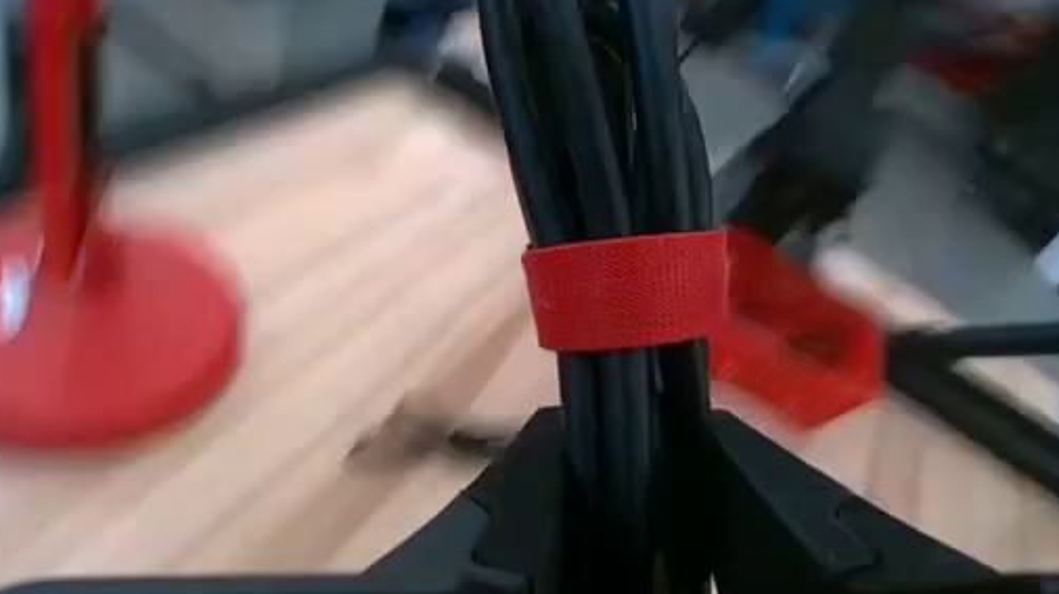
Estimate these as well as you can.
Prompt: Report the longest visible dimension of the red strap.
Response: 1.0 inches

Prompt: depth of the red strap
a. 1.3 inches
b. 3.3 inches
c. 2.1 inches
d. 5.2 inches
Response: b.

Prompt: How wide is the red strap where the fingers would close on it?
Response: 0.5 inches

